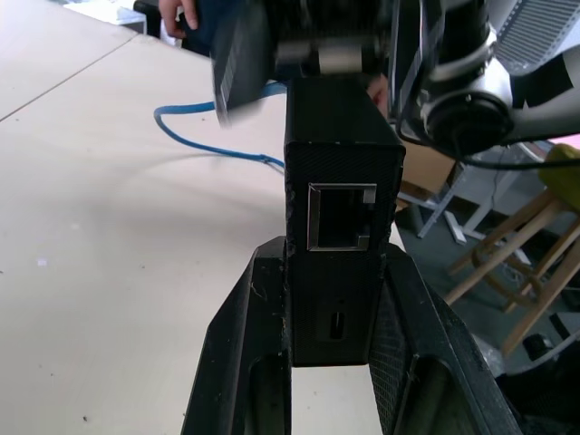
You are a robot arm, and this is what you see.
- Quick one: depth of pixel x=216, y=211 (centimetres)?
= 29.8
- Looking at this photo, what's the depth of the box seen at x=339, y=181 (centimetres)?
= 7.0
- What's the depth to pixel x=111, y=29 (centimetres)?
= 52.0
